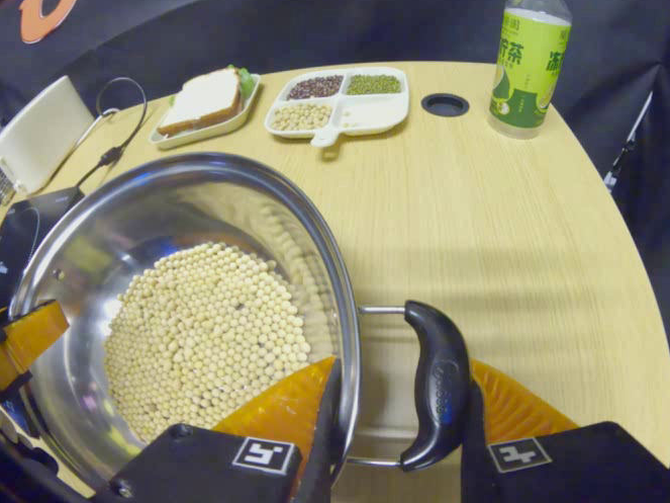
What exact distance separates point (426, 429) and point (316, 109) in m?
0.36

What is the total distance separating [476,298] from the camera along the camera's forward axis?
201 mm

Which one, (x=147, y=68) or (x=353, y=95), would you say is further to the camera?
(x=147, y=68)

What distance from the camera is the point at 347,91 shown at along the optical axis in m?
0.36

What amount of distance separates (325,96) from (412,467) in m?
0.40

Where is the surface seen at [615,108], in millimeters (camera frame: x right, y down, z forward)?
(630, -372, 465)

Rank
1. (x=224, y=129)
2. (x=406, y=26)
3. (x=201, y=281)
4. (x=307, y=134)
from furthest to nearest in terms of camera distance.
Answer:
1. (x=406, y=26)
2. (x=224, y=129)
3. (x=307, y=134)
4. (x=201, y=281)

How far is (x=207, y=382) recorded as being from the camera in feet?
0.61

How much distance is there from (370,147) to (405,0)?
1.296ft

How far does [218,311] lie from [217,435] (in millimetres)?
152

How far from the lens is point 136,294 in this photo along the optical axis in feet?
0.78

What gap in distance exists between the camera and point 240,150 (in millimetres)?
345

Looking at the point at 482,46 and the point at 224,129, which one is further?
the point at 482,46

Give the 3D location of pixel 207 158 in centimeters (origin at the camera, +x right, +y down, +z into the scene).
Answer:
(-8.8, -6.8, 19.9)

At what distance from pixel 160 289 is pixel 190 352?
7.0 centimetres

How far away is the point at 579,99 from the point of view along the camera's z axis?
0.48 metres

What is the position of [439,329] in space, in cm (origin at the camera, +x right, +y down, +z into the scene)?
(4.0, 3.5, 11.9)

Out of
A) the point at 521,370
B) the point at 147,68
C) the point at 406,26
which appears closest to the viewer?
the point at 521,370

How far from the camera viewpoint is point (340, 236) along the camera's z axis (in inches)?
9.95

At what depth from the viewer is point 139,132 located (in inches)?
17.10

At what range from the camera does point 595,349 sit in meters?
0.16

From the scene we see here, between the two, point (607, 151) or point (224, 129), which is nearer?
point (224, 129)

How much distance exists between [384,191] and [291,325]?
5.79 inches
